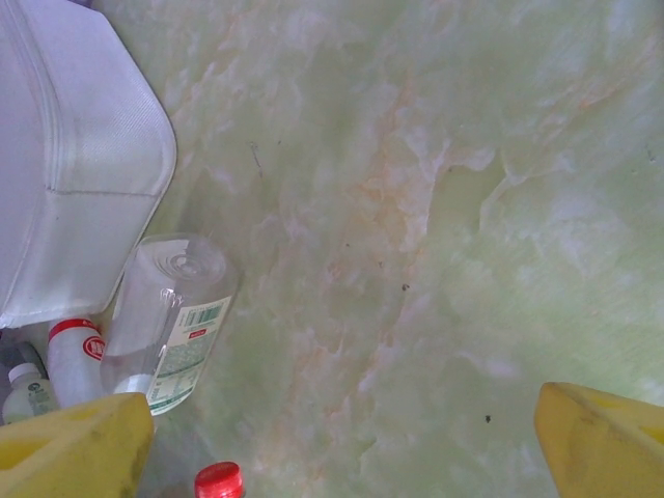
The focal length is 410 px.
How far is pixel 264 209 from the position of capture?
0.27 m

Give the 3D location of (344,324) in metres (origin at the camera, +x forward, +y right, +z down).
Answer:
(0.233, 0.006, 0.043)

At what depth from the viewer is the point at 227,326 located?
301 mm

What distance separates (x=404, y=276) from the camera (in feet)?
0.68

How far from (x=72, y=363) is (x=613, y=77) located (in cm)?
46.4

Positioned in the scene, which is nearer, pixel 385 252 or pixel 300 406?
pixel 385 252

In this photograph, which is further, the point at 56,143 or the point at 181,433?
the point at 181,433

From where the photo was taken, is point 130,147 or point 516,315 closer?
point 516,315

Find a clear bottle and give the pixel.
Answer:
(172, 311)

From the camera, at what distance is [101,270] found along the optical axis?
14.51 inches

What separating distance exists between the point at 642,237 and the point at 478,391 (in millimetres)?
94

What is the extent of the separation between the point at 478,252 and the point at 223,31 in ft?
0.77

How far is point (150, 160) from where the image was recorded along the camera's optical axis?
1.020 feet

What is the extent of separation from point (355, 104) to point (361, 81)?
12mm

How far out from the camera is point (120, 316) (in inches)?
10.40

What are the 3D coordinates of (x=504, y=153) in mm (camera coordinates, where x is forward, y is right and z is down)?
(174, 74, -42)

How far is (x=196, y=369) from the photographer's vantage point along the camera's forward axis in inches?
11.71

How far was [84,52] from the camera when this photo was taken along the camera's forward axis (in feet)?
1.03
